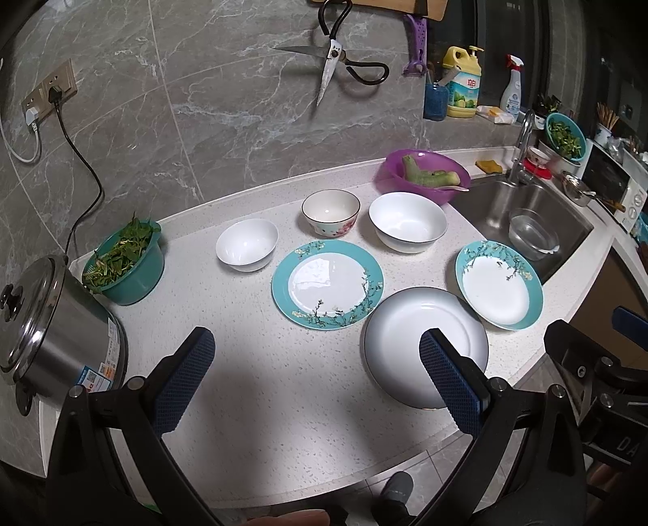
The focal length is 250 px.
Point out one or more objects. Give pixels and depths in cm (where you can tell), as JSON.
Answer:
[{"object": "steel rice cooker", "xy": [49, 327]}, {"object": "grey-rimmed plate", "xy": [397, 344], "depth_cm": 37.0}]

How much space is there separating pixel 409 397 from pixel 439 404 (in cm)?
5.0

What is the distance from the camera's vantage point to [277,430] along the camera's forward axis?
302 millimetres

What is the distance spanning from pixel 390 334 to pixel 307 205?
1.075 feet

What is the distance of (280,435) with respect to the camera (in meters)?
0.297

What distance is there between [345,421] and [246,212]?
524 millimetres

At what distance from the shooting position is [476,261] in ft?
1.509

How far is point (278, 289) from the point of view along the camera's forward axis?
0.458 meters

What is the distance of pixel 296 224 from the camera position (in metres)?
0.590

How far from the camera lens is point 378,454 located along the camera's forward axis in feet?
0.869

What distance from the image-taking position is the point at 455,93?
1.990 ft

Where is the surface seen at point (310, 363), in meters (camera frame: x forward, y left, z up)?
(0.373, 0.011, -0.165)

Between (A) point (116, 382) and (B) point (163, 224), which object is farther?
(B) point (163, 224)

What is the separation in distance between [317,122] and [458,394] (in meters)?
0.599

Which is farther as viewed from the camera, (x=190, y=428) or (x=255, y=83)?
(x=255, y=83)

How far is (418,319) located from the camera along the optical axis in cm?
39.4

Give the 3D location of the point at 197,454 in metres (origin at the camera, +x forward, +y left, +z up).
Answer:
(0.266, 0.185, -0.300)

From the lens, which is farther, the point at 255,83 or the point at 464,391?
the point at 255,83
